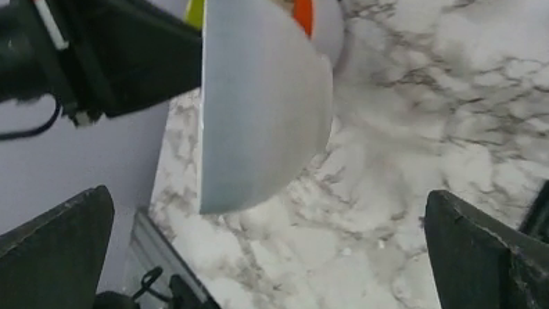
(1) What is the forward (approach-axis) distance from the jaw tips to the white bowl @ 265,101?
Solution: 3.2 in.
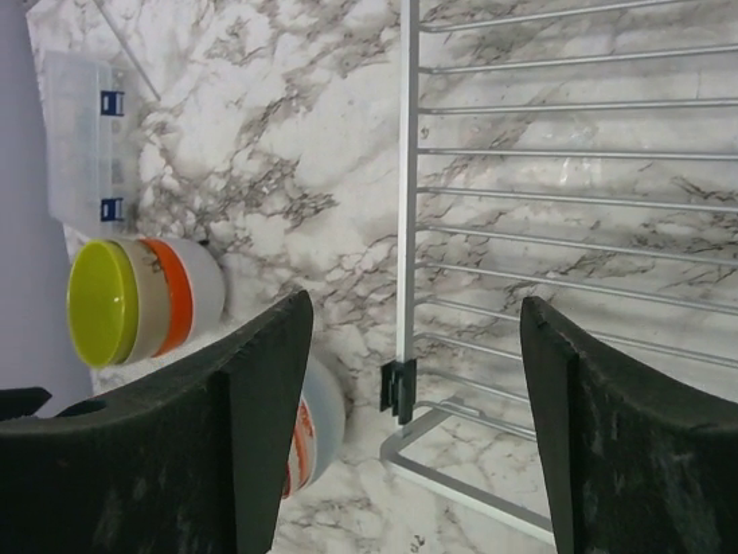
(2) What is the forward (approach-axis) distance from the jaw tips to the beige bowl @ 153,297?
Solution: 6.7 in.
